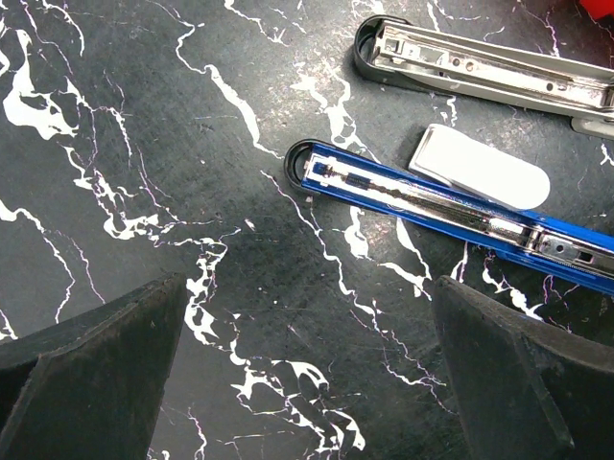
does the blue stapler seen at (452, 206) exceed 50 cm in distance from the camera
Answer yes or no.
no
From the blue stapler seen at (452, 206), how far is pixel (187, 181)? Use a full sentence.
distance from the blue stapler seen at (452, 206) to pixel (187, 181) is roughly 14.9 cm
Depth of pixel (607, 201) from the viewer? Use a full sentence.
From the lens, pixel (607, 201) is about 25.1 cm away.
I want to know how far pixel (198, 201) is from the camera. Use a full sentence.
From the look of it, pixel (198, 201) is 24.0 cm from the camera.
Which object lies further away from the lens, pixel (187, 181) or pixel (442, 442)? Use a full sentence.
Between pixel (187, 181) and pixel (442, 442), the one lying at greater depth is pixel (442, 442).
Has pixel (379, 304) got more than 10 cm of space between it and the camera? Answer yes or no.
yes
